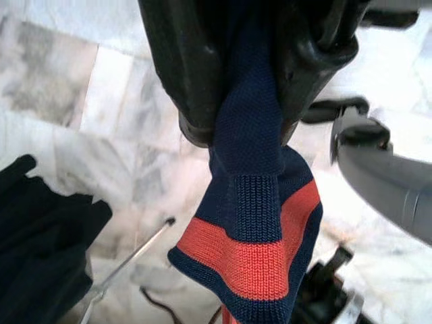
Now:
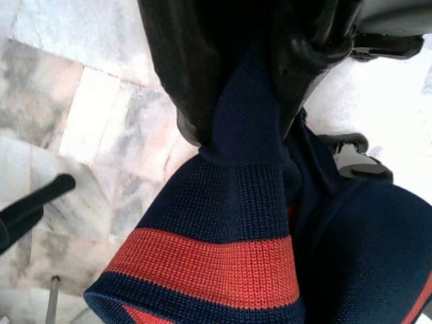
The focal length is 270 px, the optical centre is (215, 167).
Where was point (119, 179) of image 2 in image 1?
[138, 152]
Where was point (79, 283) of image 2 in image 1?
[107, 246]
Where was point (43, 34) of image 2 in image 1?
[56, 16]
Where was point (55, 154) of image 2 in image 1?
[76, 131]
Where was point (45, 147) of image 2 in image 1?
[67, 125]
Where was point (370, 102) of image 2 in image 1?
[370, 67]
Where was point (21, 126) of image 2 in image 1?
[42, 107]
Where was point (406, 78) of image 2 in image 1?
[405, 43]
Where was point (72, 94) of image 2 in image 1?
[88, 73]
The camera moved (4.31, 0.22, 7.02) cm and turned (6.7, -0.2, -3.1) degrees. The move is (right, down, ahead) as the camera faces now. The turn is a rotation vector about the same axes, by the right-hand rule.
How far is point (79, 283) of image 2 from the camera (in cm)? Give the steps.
Same point in image 1: (107, 246)
Lens distortion: small
Without the rotation = (107, 246) rotated by (-6.7, 0.2, 3.1) degrees = (99, 275)
Disparity in x = 99 - 79 = 20 px
Pixels from centre = 99 - 215 = -116 px
Depth = (focal length * move right - pixels from centre * move ahead) / disparity = (270 * 4.31 - (-116) * 7.02) / 20 = (1163.7 - (-814.32)) / 20 = 1978.02 / 20 = 98.9 cm
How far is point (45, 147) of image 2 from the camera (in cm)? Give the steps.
Same point in image 1: (67, 125)
Lens distortion: small
Without the rotation = (67, 125) rotated by (-6.7, 0.2, 3.1) degrees = (72, 149)
Disparity in x = 72 - 45 = 27 px
Pixels from centre = 72 - 215 = -143 px
Depth = (focal length * move right - pixels from centre * move ahead) / disparity = (270 * 4.31 - (-143) * 7.02) / 27 = (1163.7 - (-1003.86)) / 27 = 2167.56 / 27 = 80.3 cm
